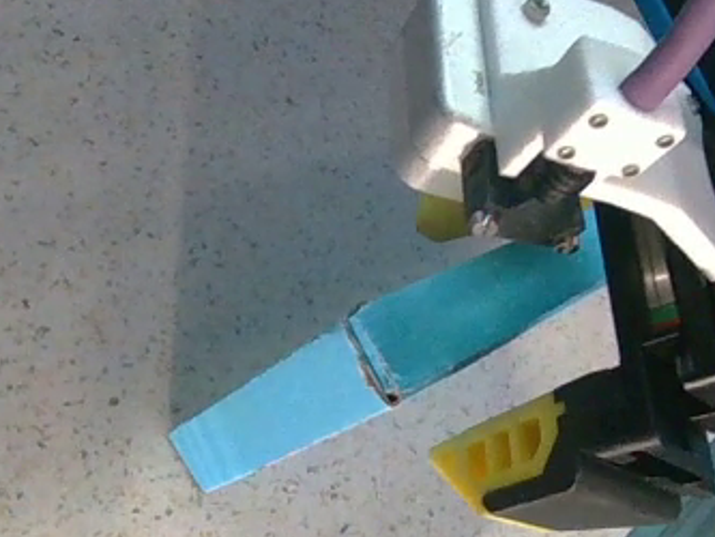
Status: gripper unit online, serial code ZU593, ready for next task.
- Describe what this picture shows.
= A robot gripper with yellow finger pads is over a long, flat blue object with a worn crosswise seam, lying on a pale speckled surface.
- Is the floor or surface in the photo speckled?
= Yes, the pale surface is covered in small dark speckles.
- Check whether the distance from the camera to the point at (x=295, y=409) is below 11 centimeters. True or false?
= False
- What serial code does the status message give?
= ZU593
